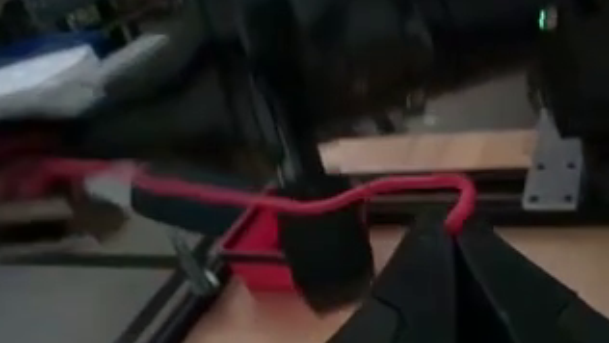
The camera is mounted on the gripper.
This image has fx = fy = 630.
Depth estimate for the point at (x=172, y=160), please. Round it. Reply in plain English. Its depth is about 0.24 m.
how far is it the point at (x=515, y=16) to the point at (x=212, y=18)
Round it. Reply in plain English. ~0.11 m
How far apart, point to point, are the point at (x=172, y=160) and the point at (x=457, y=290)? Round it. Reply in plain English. Close to 0.18 m.
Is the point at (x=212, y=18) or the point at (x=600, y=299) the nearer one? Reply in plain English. It's the point at (x=212, y=18).
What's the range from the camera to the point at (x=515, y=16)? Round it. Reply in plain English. 0.23 m from the camera.
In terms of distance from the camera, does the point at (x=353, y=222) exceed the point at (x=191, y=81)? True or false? false
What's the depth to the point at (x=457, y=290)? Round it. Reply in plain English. That's 0.08 m.
